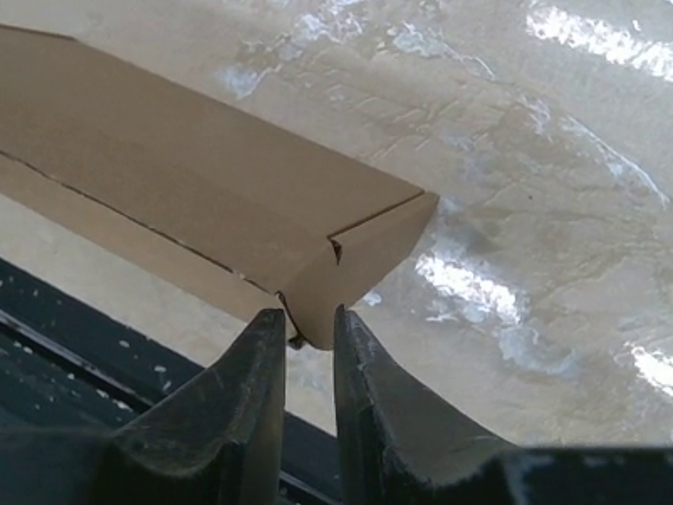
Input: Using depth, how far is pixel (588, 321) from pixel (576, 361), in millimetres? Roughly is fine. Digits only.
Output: 18
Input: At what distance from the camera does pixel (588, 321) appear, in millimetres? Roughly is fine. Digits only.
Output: 272
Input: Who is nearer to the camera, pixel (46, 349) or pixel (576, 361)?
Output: pixel (576, 361)
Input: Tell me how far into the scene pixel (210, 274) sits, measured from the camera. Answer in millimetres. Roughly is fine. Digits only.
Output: 146
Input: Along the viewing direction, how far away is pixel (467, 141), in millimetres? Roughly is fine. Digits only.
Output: 275
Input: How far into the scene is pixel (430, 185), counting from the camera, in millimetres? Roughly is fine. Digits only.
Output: 283
